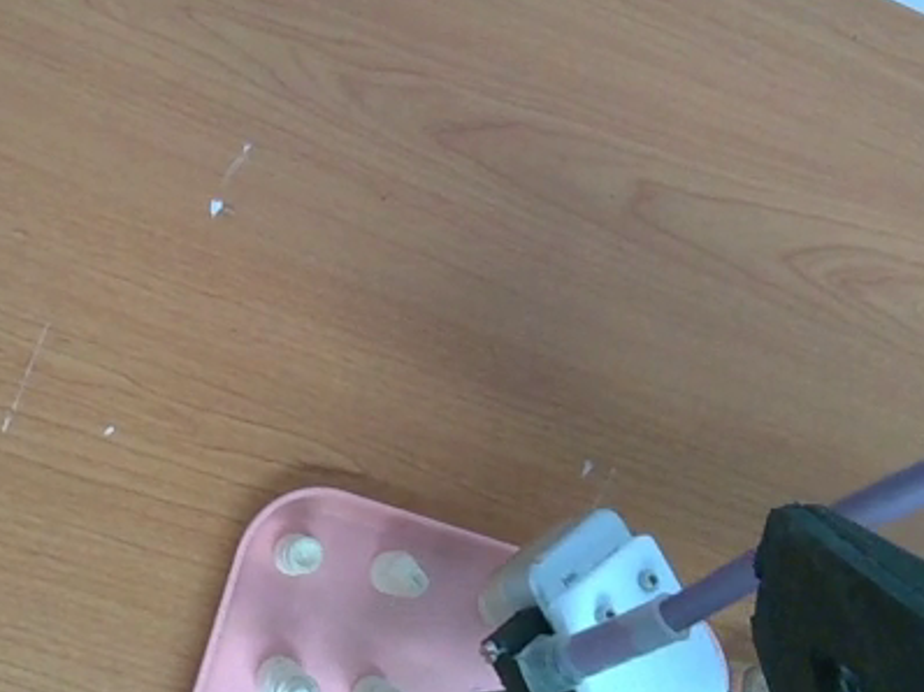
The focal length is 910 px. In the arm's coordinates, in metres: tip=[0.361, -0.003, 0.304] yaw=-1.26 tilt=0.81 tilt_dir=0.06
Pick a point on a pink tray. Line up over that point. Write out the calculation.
Pink tray: at (323, 618)
Spot straight below the gripper: (171, 562)
Offset right in the picture ≈ 0.061 m
Offset up in the picture ≈ -0.022 m
Picture right, in the arm's axes = (cos(yaw), sin(yaw)) = (cos(-1.26), sin(-1.26)) = (0.306, -0.952)
Picture up, in the arm's axes = (-sin(yaw), cos(yaw)) = (0.952, 0.306)
Move = offset right × picture right + offset up × picture up = 0.061 × (0.306, -0.952) + (-0.022) × (0.952, 0.306) = (-0.002, -0.065) m
Target = tip + move = (0.361, -0.003) + (-0.002, -0.065) = (0.359, -0.068) m
Distance to move = √((-0.002)² + (-0.065)²) = 0.065 m
Lined up before moving (within 0.02 m)? 0.065 ≥ 0.02, so no
